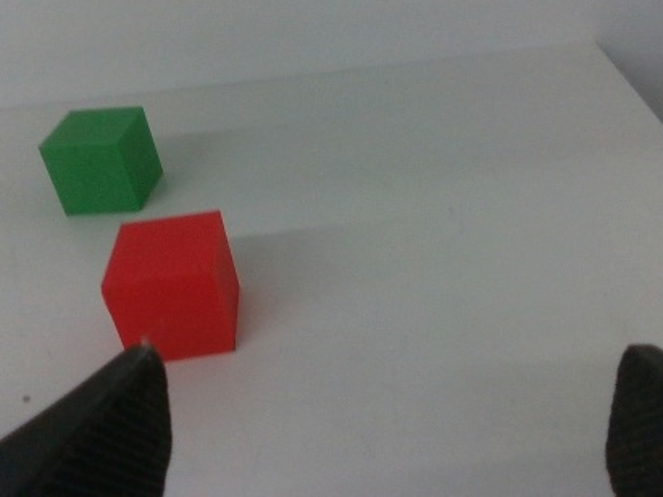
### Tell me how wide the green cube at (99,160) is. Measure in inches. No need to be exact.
Probably around 3 inches.

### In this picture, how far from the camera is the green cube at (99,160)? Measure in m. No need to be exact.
Roughly 0.45 meters from the viewpoint.

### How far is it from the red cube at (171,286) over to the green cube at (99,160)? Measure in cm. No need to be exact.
Approximately 16 centimeters.

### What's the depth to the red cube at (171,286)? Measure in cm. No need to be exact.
Roughly 32 centimeters.

